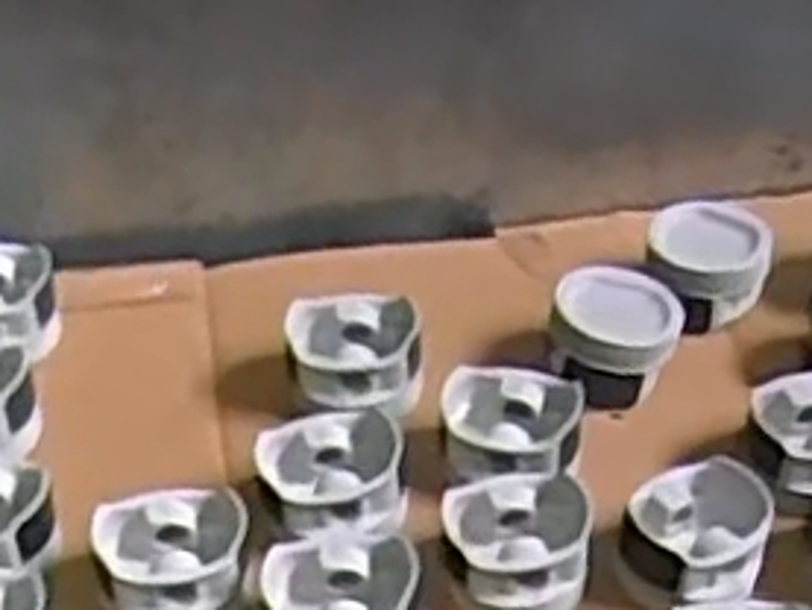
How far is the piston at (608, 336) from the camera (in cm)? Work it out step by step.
Edge pixels: (616, 265), (616, 409)
Physical size: about 8.4 cm
Size in the image = 409 - 265 = 144 px
Focal length: about 1720 px
Depth = focal length * physical size / size in the image = 1720 * 8.4 / 144 = 100.3 cm
